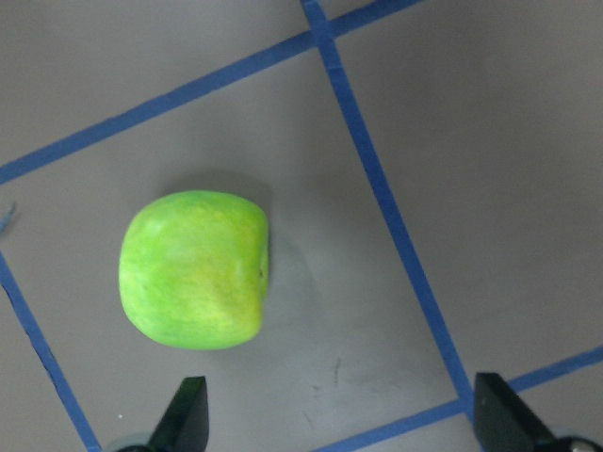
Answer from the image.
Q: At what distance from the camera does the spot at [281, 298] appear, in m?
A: about 0.274 m
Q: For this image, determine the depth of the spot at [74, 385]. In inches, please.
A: about 11.2 in
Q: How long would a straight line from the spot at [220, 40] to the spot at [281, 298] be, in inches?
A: about 6.2 in
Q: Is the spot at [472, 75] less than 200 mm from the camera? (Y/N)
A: N
